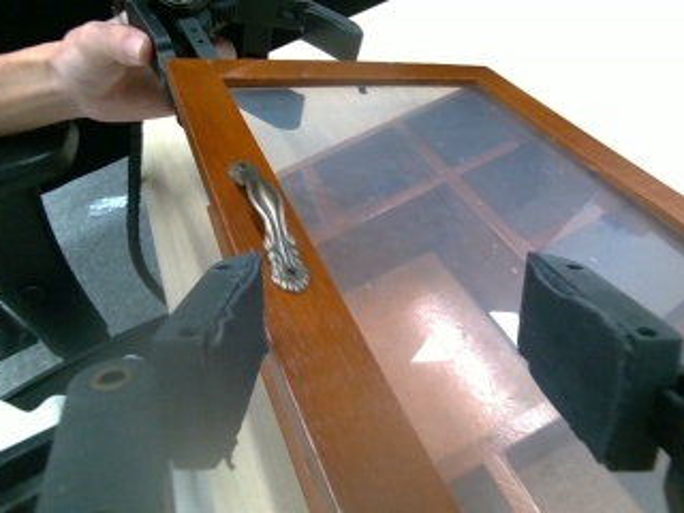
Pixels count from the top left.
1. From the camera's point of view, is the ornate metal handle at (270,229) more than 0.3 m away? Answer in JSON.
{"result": false}
